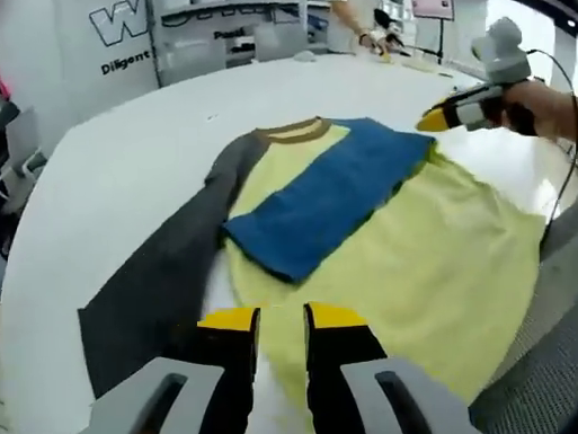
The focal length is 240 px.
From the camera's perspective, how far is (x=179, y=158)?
343mm

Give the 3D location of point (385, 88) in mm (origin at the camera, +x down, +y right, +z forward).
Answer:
(-378, 299, 604)

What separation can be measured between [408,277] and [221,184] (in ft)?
0.703

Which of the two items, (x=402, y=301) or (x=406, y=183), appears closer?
(x=402, y=301)

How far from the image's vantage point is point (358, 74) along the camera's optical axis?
74.0 centimetres

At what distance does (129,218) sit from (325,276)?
0.239 meters

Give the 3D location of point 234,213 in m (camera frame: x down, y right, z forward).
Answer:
(-0.003, -0.055, 0.242)

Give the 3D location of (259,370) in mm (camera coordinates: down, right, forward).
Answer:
(106, -18, 140)

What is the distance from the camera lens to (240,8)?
1.970 m

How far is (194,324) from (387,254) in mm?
173

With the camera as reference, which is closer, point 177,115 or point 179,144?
point 179,144

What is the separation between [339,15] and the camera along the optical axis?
1039mm

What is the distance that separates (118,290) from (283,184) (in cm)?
21.4

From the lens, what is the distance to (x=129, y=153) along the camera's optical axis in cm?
37.4

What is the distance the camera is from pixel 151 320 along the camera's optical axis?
157 mm

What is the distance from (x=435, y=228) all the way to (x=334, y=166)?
0.486 ft

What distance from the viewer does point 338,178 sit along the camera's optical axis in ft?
0.914

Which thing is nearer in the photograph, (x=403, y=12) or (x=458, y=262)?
(x=458, y=262)

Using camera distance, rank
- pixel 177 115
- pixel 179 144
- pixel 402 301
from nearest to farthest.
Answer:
pixel 402 301 → pixel 179 144 → pixel 177 115

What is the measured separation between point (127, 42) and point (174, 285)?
2.679m

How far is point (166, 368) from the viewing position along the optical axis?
0.055m

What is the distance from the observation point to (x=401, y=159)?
0.980 feet

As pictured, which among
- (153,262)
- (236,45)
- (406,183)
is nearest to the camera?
(153,262)
